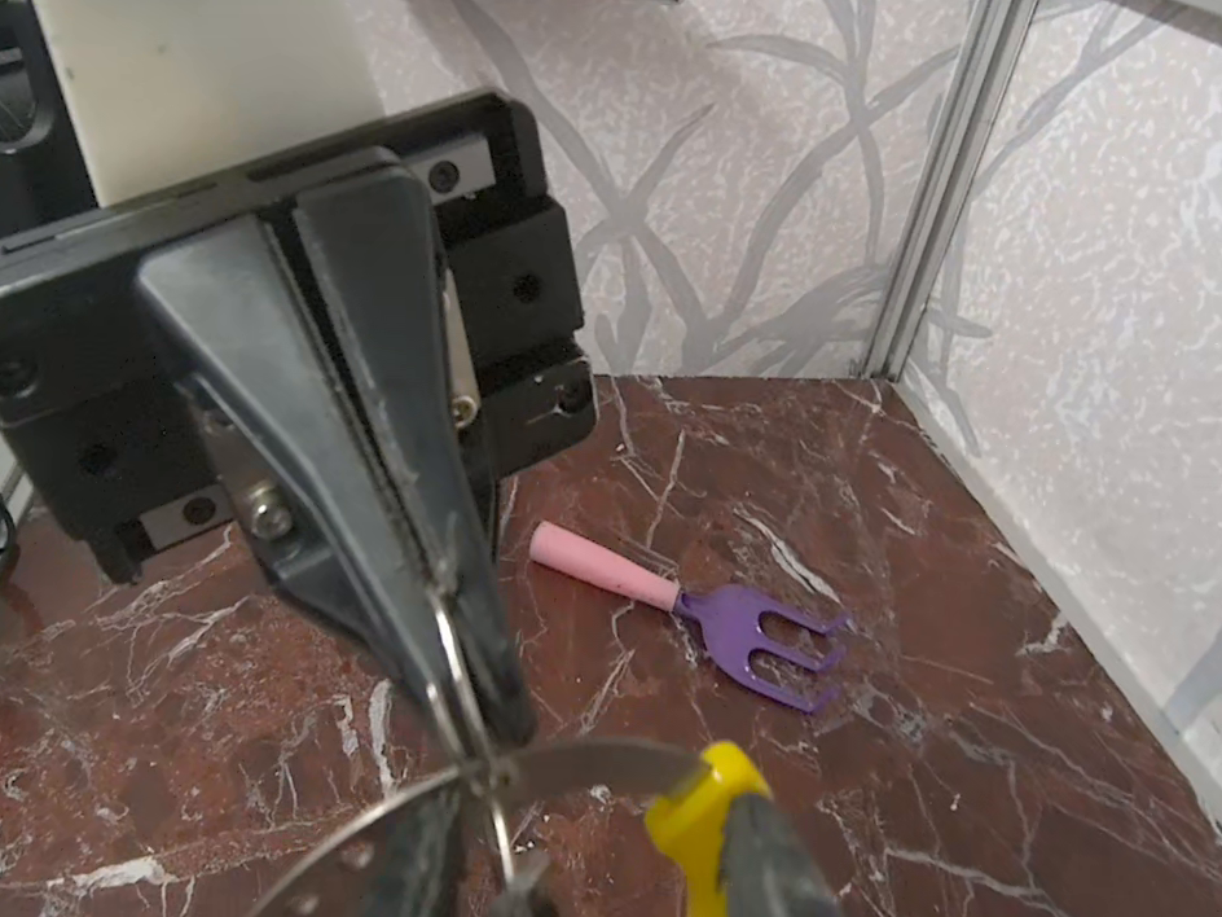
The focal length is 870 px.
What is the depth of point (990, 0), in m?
0.736
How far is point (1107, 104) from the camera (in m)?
0.652
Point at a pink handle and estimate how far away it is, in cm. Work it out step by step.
Location: (557, 549)
Endpoints: (534, 537), (674, 600)
Size in pixels = √((674 - 534)² + (600 - 537)²) = 154 px
Actual size ≈ 10.1 cm
Distance from the camera = focal length · actual size / size in pixels = 870 · 10.1 / 154 = 57.1 cm
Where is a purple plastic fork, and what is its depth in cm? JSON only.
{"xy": [730, 609], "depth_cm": 57.6}
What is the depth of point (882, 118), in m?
0.785
